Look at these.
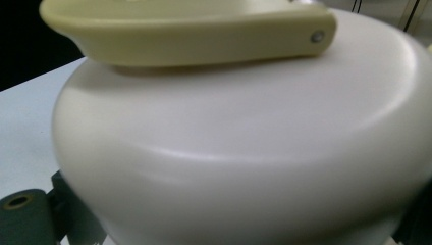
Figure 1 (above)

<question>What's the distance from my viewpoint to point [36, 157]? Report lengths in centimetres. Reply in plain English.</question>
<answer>Relative to the camera, point [36, 157] sits at a depth of 20.4 cm.</answer>
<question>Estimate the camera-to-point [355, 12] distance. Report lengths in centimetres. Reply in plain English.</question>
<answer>Seen from the camera, point [355, 12] lies at a depth of 110.9 cm.</answer>
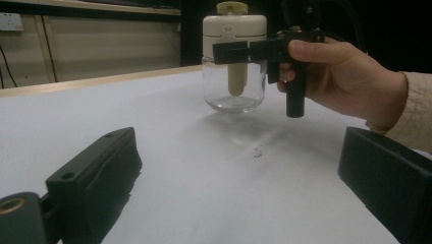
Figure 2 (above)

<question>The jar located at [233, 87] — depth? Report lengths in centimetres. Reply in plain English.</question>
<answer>The jar located at [233, 87] lies at roughly 26.9 cm from the camera.</answer>
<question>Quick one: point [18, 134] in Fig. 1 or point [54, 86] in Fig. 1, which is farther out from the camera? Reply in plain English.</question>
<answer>Comparing point [18, 134] in Fig. 1 and point [54, 86] in Fig. 1, the more distant object is point [54, 86] in Fig. 1.</answer>
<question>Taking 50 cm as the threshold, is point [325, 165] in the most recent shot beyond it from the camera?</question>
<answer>no</answer>
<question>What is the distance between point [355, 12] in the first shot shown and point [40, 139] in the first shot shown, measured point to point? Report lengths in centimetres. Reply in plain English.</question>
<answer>From point [355, 12] in the first shot shown to point [40, 139] in the first shot shown it is 137.7 cm.</answer>
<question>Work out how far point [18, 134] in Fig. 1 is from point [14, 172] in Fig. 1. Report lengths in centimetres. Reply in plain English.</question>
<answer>A string stretched from point [18, 134] in Fig. 1 to point [14, 172] in Fig. 1 would measure 6.7 cm.</answer>
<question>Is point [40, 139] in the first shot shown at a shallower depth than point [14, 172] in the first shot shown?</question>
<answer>no</answer>
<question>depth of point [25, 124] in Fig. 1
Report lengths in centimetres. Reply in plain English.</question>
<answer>Looking through the camera, point [25, 124] in Fig. 1 is about 24.9 cm away.</answer>
